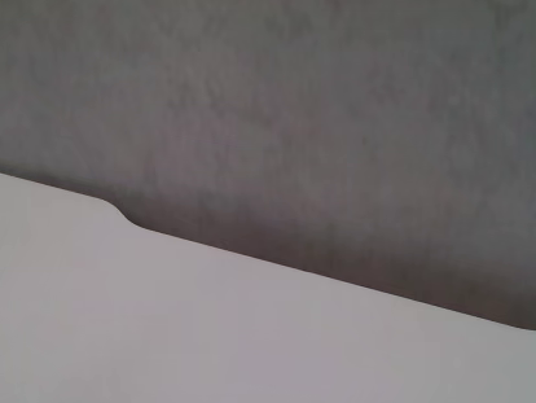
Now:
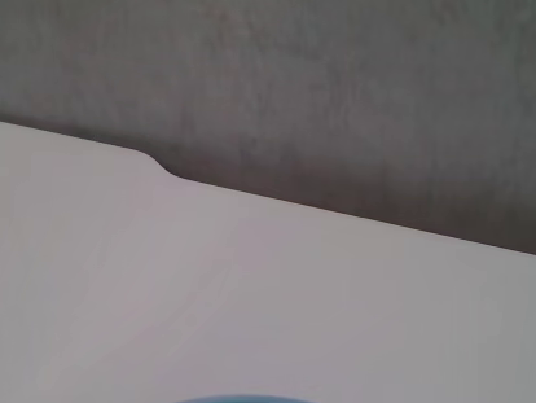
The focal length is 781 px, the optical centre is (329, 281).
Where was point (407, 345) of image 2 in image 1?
[340, 393]
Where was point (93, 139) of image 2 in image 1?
[61, 185]
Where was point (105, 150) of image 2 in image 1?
[72, 197]
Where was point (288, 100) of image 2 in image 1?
[244, 160]
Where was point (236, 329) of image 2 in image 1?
[184, 374]
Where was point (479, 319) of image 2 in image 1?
[408, 370]
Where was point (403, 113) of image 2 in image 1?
[347, 178]
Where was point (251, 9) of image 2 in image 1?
[212, 78]
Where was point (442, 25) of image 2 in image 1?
[382, 104]
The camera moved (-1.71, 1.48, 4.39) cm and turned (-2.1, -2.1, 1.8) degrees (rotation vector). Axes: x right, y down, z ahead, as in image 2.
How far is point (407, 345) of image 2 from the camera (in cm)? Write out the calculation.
Match in image 1: (340, 393)
Lens distortion: small
Without the rotation = (340, 393) rotated by (2.1, 2.1, -1.8) degrees = (372, 363)
Disparity in x = 372 - 407 = -35 px
Pixels from centre = 372 - 329 = 43 px
Depth = (focal length × move right - pixels from centre × move ahead) / disparity = (781 × (-1.71) - 43 × 4.39) / (-35) = (-1335.51 - 188.77) / (-35) = -1524.28 / (-35) = 43.6 cm
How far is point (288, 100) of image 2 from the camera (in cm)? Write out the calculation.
Match in image 1: (244, 160)
Lens distortion: small
Without the rotation = (244, 160) rotated by (2.1, 2.1, -1.8) degrees = (268, 133)
Disparity in y = 133 - 100 = 33 px
Pixels from centre = 133 - 281 = -148 px
Depth = (focal length × move down - pixels from centre × move ahead) / disparity = (781 × 1.48 - (-148) × 4.39) / 33 = (1155.88 - (-649.72)) / 33 = 1805.6 / 33 = 54.7 cm
